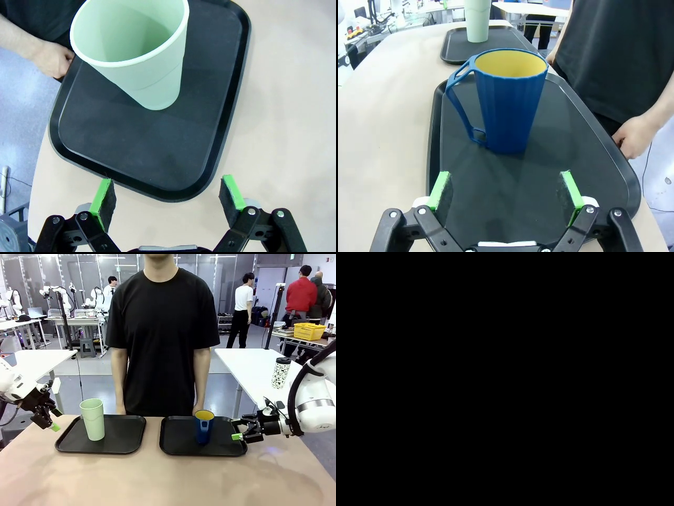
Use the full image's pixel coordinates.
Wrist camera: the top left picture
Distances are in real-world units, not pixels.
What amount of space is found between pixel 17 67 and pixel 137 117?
1812mm

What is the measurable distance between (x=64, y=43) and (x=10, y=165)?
4.837 ft

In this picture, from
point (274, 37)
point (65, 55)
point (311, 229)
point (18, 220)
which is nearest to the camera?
point (311, 229)

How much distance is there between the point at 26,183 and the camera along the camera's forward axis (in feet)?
3.803

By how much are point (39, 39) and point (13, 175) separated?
146.2 cm

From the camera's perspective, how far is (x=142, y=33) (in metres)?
0.186

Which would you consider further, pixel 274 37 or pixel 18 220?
pixel 18 220

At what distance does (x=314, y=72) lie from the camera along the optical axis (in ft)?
0.822

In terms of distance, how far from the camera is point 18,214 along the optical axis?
1018 millimetres

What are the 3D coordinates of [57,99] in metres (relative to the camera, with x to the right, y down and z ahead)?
(-0.180, -0.048, 0.274)

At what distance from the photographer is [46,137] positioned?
279 millimetres

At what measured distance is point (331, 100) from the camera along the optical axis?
0.241 m

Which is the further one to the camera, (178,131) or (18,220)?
(18,220)

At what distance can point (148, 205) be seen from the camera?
24.8cm

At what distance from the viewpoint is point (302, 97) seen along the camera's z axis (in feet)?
0.811

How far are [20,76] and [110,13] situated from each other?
1.757 meters

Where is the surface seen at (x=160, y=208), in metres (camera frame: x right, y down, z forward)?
(-0.011, 0.108, 0.246)
